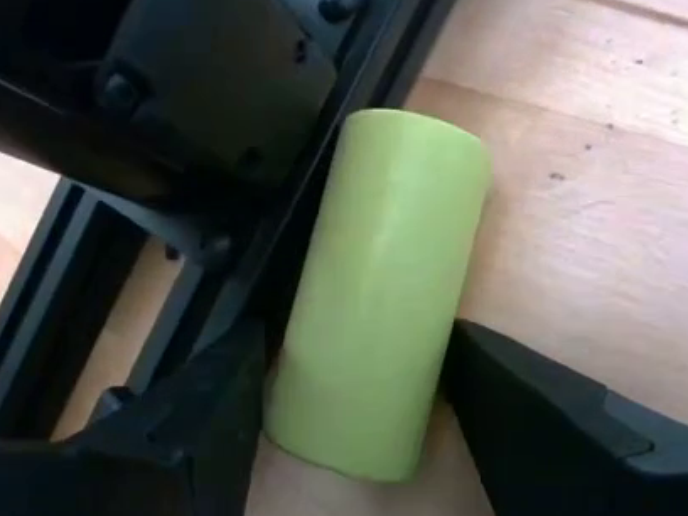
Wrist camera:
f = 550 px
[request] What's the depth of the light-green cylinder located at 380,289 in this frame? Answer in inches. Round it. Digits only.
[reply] 4
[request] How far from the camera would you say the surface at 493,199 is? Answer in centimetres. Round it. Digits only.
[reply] 11
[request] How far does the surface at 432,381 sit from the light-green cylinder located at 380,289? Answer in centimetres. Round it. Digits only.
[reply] 2
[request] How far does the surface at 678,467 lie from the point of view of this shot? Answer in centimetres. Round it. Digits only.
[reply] 6
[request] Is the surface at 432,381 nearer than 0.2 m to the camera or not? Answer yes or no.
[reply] yes
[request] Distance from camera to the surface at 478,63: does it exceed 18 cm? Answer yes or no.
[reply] no
